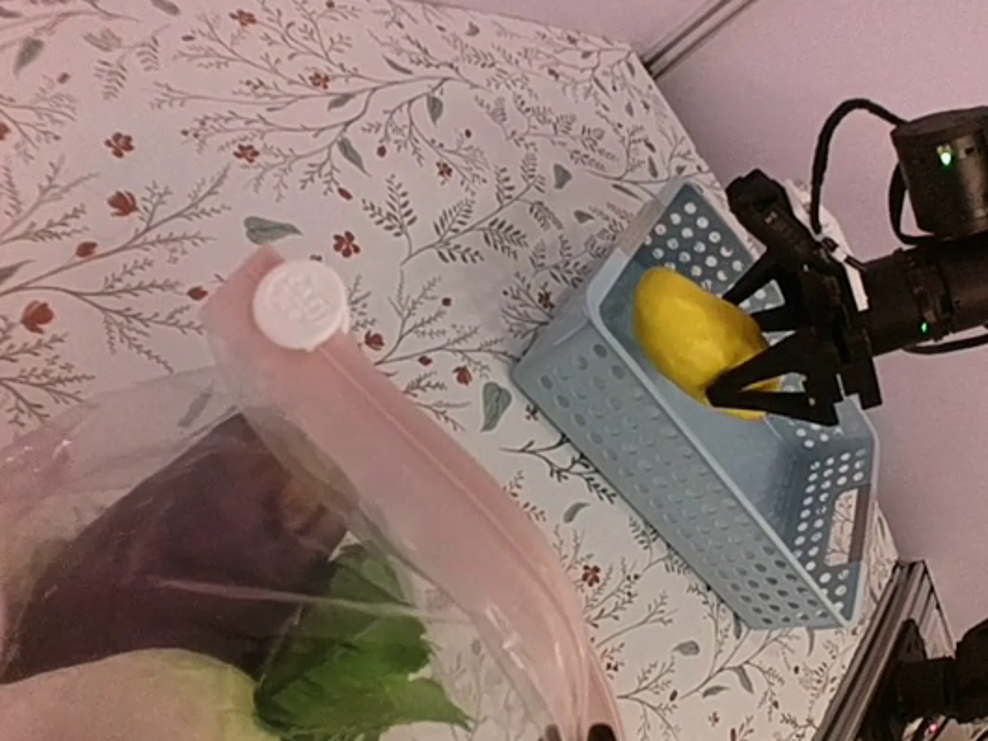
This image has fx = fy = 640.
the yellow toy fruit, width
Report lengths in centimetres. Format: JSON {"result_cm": 7.2}
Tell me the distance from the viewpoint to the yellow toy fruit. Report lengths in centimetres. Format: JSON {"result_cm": 35.9}
